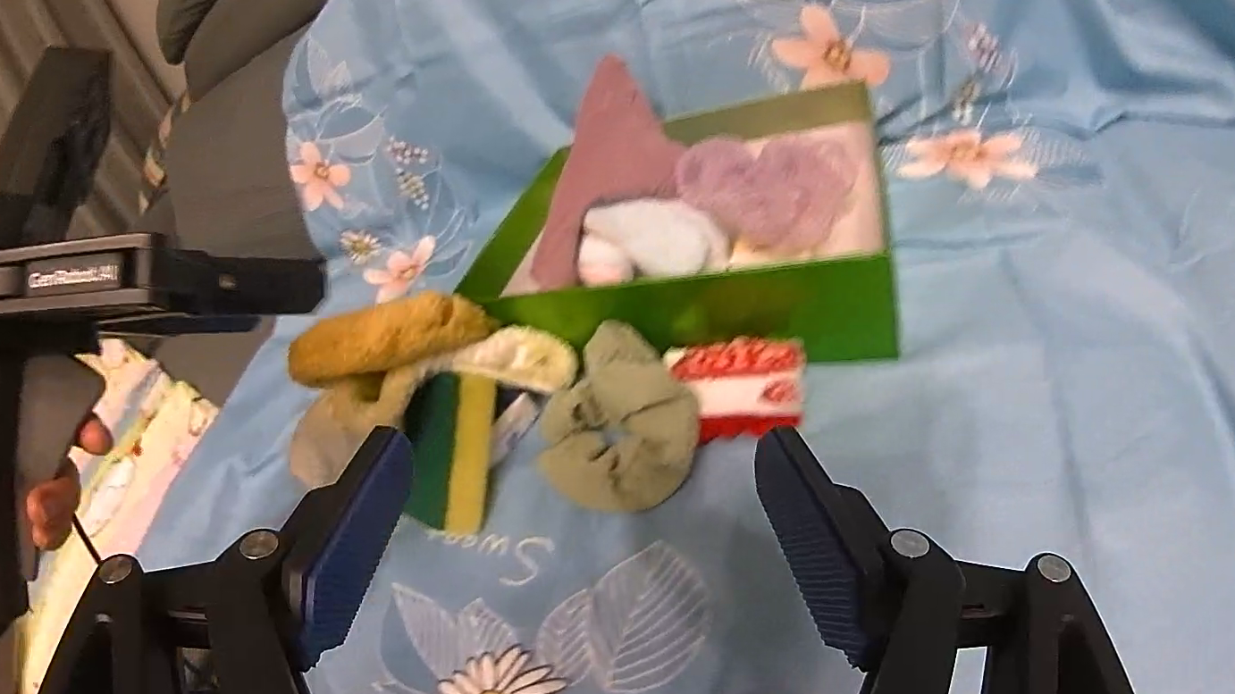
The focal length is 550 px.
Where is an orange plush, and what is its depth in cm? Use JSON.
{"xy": [386, 341], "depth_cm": 25.8}
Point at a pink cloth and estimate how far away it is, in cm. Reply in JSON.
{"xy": [609, 149], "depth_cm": 32.6}
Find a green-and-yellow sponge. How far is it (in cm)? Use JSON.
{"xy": [457, 444], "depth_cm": 28.1}
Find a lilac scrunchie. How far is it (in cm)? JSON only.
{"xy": [770, 185], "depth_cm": 29.9}
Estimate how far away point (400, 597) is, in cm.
26.8
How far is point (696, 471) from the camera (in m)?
0.261
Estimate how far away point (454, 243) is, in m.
0.605
